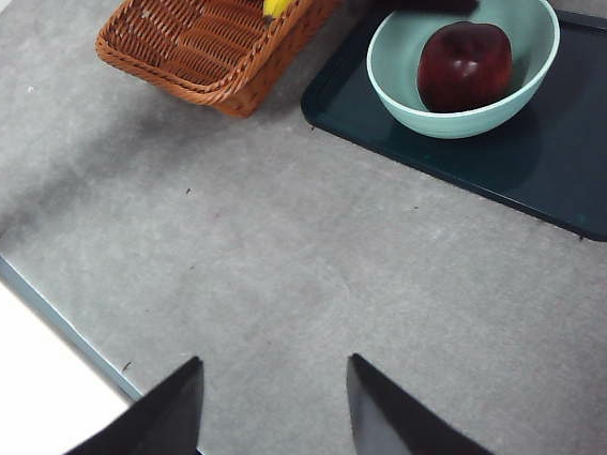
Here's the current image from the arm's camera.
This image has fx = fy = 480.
Operator: Pushing the glossy maroon plum leftward: does that bring it nearer the image centre?
Robot: Yes
Operator: Is the statement 'the glossy maroon plum is to the left of the gripper, as the camera sees it' false or true?
Robot: False
Operator: If this photo were rotated 180 degrees, would the bowl @ [529, 24] end up left of centre?
Robot: Yes
